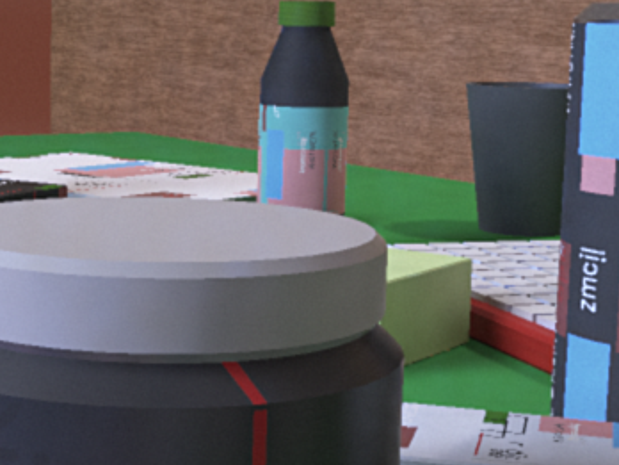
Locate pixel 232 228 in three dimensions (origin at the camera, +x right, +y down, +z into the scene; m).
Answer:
(-0.013, -0.001, 0.245)

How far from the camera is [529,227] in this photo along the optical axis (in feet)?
2.956

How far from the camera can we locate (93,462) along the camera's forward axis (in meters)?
0.209

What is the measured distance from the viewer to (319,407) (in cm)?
21.9

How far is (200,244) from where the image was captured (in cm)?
22.7

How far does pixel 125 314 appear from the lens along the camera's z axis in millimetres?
209

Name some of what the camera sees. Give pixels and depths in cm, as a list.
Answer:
- bottle [305,113]: 77.2 cm

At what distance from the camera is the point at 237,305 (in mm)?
213

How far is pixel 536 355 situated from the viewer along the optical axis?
561 mm

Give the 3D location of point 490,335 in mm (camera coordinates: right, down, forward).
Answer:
(71, 41, 593)

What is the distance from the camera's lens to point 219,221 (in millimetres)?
253

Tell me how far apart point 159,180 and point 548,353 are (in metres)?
0.403
